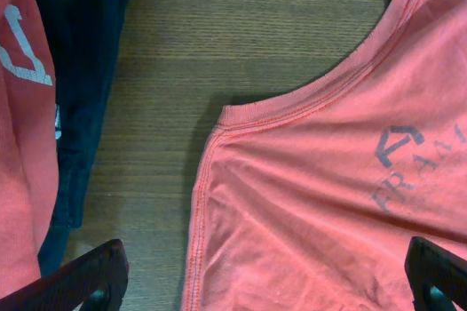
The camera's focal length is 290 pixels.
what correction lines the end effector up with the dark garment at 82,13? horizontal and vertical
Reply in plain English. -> The sideways and vertical offset from the gripper's axis to the dark garment at 82,13 is 11.0 cm to the left and 7.1 cm up.
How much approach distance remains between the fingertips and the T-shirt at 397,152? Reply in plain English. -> Depth-wise, along the approach, the T-shirt at 397,152 lies in front of the fingers by 13.9 cm.
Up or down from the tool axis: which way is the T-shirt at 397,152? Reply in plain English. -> In the gripper frame, pointing straight at the T-shirt at 397,152 requires the gripper to move down.
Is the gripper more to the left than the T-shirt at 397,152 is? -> Yep.
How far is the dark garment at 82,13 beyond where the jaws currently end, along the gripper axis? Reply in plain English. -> The dark garment at 82,13 lies ahead of the gripper tips, along the gripper axis, by 11.7 cm.
